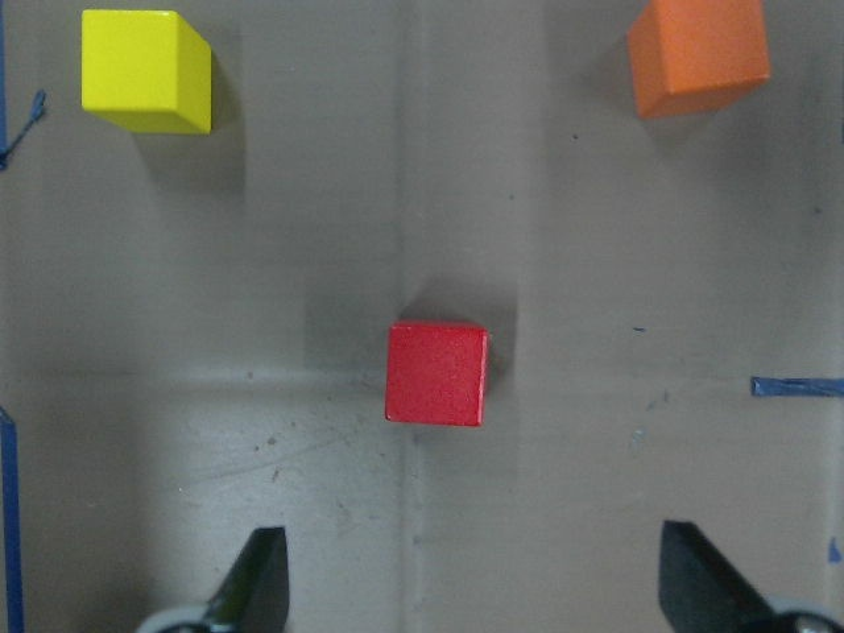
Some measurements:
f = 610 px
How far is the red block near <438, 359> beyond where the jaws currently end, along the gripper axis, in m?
0.131

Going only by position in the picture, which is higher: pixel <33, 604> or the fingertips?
the fingertips

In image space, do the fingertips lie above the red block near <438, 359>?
no

